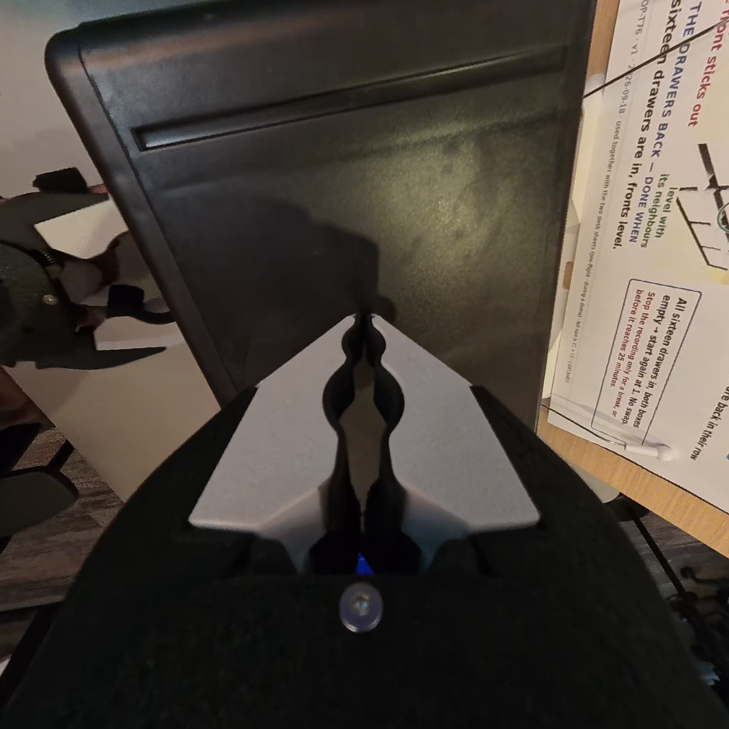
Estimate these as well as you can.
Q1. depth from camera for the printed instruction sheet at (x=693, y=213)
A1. 17.7 cm.

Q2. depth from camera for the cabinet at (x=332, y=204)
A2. 12.6 cm.

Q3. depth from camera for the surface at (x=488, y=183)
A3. 12.7 cm.

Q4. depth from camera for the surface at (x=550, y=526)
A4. 6.4 cm.

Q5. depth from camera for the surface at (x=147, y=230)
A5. 12.5 cm.

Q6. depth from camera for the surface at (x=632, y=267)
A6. 20.9 cm.

